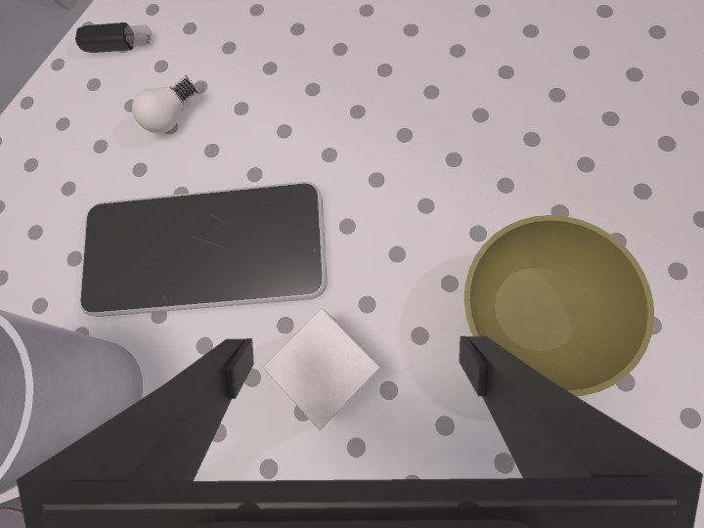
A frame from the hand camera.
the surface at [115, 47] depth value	31 centimeters
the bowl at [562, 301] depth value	24 centimeters
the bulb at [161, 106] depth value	27 centimeters
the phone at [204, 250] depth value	26 centimeters
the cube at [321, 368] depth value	21 centimeters
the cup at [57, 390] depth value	18 centimeters
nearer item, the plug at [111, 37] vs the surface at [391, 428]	the surface at [391, 428]
